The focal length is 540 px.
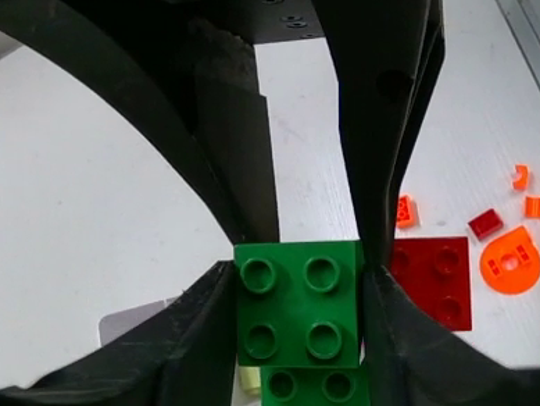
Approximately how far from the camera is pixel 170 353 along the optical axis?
0.09m

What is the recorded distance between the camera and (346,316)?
0.13 meters

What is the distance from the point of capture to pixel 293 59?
0.57 metres

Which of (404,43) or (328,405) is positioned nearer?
(404,43)

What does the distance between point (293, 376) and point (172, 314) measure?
55 mm

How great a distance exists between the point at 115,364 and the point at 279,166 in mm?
464

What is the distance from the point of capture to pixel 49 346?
24.03 inches

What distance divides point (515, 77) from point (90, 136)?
1.581ft

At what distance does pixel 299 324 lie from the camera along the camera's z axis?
0.448 feet

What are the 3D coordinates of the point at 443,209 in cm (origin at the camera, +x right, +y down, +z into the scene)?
(14.8, 0.5, 45.3)

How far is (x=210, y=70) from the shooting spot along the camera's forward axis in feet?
0.48

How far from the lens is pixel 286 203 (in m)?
0.53

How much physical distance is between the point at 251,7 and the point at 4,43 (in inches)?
32.97

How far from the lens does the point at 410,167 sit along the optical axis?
477mm

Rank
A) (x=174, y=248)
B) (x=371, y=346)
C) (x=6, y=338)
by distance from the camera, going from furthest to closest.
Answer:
(x=6, y=338)
(x=174, y=248)
(x=371, y=346)

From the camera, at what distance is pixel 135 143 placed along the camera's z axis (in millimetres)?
639

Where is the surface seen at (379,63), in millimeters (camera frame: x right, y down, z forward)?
(22, -28, 109)

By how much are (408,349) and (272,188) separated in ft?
0.34

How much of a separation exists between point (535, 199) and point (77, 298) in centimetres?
47.8

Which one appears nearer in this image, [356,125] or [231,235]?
[356,125]

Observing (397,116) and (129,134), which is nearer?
(397,116)

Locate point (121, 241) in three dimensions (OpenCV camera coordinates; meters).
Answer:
(-0.160, 0.042, 0.607)

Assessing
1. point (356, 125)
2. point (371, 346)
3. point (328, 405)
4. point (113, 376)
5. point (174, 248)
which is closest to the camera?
point (113, 376)
